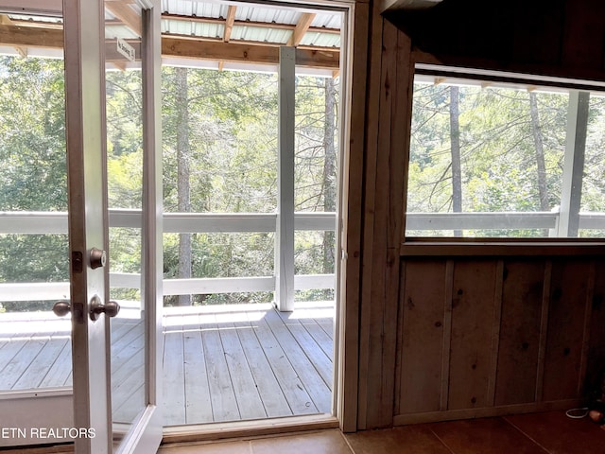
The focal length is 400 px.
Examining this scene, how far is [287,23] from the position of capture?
3.28 meters

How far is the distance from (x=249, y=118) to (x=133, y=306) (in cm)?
633

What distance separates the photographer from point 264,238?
25.7ft

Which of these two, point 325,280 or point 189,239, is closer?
point 325,280

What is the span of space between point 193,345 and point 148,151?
6.50 ft

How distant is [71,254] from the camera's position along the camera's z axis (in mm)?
1041

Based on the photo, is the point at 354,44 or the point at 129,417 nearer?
the point at 129,417

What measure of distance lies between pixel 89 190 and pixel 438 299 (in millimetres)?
1717

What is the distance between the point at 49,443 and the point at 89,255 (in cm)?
137

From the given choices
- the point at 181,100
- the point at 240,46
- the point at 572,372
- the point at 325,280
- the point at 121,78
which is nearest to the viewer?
the point at 121,78

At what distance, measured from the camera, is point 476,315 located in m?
2.16

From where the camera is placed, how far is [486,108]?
217 centimetres

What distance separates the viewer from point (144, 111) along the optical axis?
5.31ft

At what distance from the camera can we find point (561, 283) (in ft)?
7.34

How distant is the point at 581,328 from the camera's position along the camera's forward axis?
2293 millimetres

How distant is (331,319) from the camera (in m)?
3.90

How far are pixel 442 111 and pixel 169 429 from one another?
218 centimetres

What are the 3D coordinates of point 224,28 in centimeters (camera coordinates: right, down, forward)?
(-66, -168, 340)

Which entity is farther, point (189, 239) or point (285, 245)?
point (189, 239)

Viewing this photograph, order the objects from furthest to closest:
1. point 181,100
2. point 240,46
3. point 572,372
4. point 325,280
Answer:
point 181,100
point 325,280
point 240,46
point 572,372

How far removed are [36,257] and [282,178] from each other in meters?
2.28

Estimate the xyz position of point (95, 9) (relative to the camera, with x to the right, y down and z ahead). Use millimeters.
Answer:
(-565, -593, 1094)

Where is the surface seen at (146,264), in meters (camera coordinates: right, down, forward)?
(-0.66, 0.16, 1.69)
